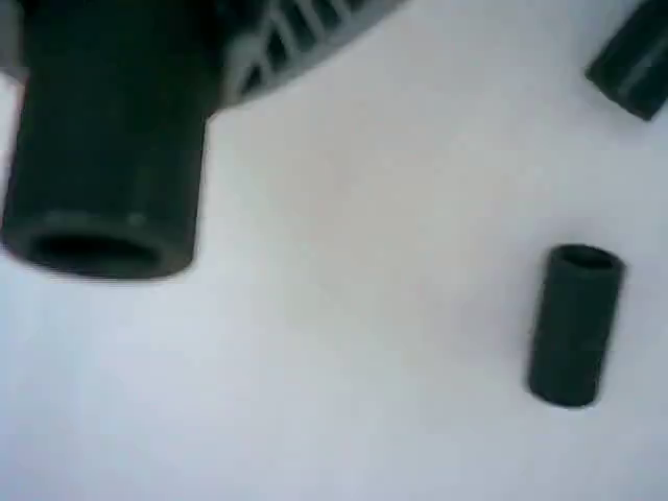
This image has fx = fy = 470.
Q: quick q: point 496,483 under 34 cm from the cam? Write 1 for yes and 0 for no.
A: 1
